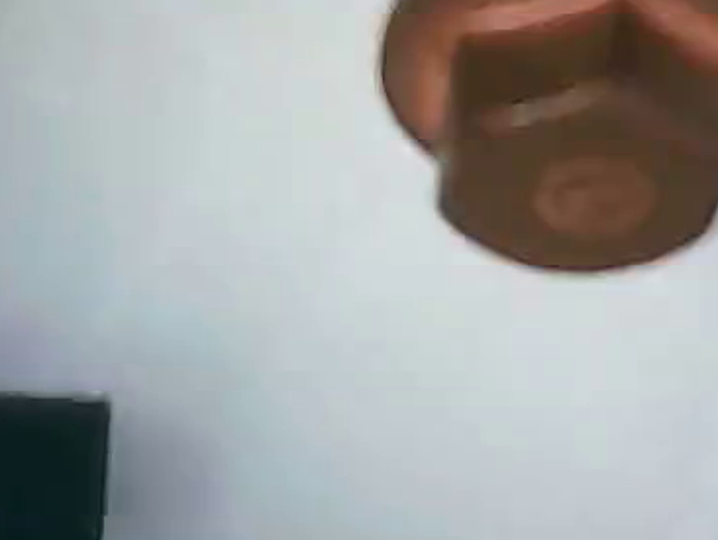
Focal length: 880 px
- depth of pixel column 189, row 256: 0.257 meters
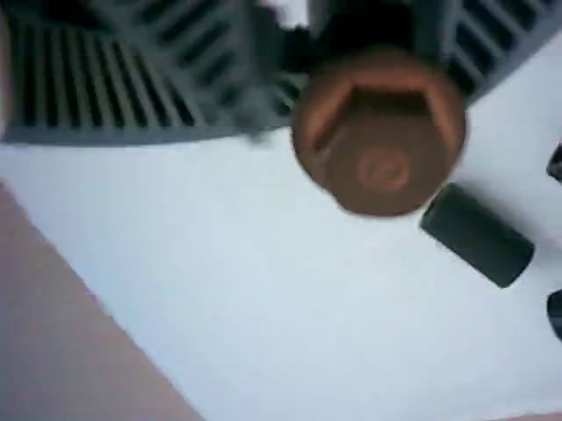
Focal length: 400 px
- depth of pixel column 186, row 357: 0.205 meters
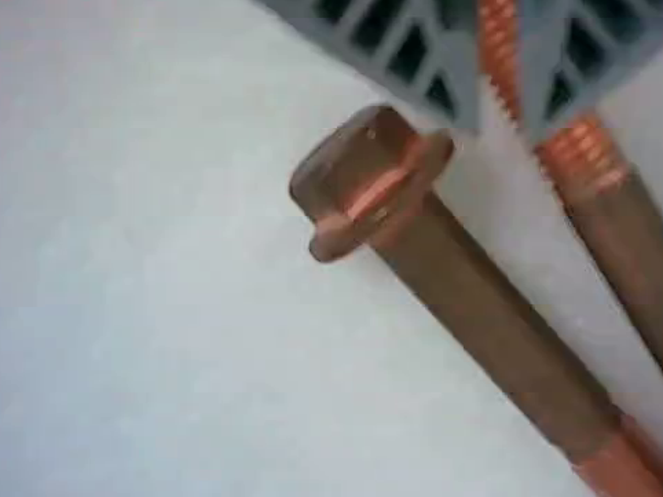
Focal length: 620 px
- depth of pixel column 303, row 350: 0.165 meters
